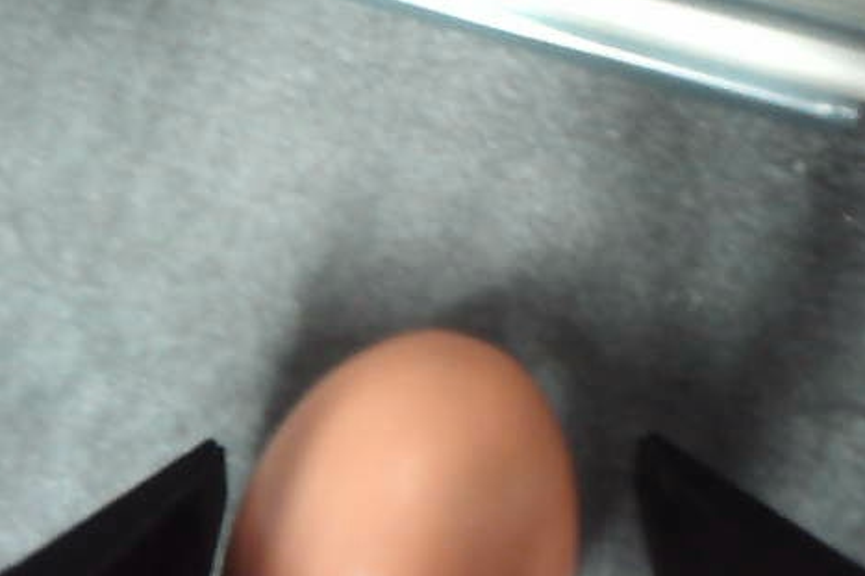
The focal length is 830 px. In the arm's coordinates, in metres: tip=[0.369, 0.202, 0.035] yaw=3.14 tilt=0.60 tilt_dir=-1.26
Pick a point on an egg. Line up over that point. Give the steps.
Egg: at (402, 554)
Spot straight below the gripper: (434, 464)
Gap right in the picture ≈ 0.003 m
Gap up in the picture ≈ -0.008 m
Picture right, in the arm's axes = (cos(yaw), sin(yaw)) = (cos(3.14), sin(3.14)) = (-1.000, 0.002)
Picture up, in the arm's axes = (-sin(yaw), cos(yaw)) = (-0.002, -1.000)
Move = gap right × picture right + gap up × picture up = 0.003 × (-1.000, 0.002) + (-0.008) × (-0.002, -1.000) = (-0.003, 0.008) m
Target = tip + move = (0.369, 0.202) + (-0.003, 0.008) = (0.366, 0.210) m
Length of the move = √((-0.003)² + 0.008²) = 0.009 m
Lined up to begin with (within 0.02 m)? 0.009 < 0.02, so yes
